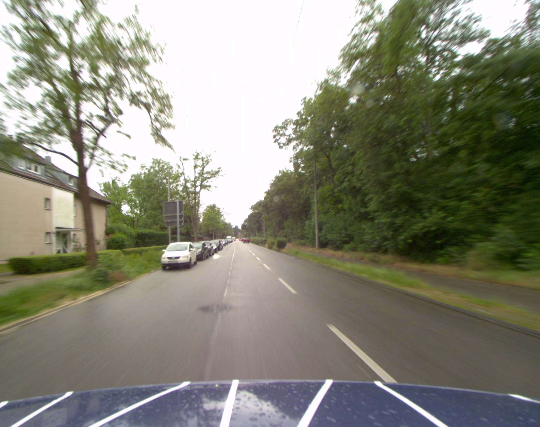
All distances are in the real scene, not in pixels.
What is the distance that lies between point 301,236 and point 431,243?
33153 millimetres

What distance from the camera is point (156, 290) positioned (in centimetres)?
897

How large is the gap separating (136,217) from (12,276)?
44865mm

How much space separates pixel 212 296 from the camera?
7.81 m

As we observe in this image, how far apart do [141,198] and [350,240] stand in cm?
3690

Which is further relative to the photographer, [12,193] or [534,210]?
[12,193]

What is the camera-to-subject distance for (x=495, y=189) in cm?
1709

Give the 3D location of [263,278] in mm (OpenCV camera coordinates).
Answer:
(-338, 2650, 11079)

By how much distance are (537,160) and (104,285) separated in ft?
60.8

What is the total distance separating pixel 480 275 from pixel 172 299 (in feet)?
39.7

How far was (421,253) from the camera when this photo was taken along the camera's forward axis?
19499 millimetres

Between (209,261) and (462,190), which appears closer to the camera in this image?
(462,190)

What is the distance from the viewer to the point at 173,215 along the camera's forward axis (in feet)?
79.6

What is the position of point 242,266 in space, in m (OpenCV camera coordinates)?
(-1.68, 3.05, 15.63)

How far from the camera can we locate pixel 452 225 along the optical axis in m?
15.5

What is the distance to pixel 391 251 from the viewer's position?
19447 millimetres

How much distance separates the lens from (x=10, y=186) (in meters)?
16.1

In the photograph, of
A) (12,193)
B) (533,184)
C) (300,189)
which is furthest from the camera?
(300,189)

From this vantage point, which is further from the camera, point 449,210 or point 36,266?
point 449,210

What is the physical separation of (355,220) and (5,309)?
31026 mm

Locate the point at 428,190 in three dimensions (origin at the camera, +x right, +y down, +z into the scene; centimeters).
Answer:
(893, -122, 1756)

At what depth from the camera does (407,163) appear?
742 inches

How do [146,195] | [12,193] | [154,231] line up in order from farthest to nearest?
[146,195] > [154,231] > [12,193]
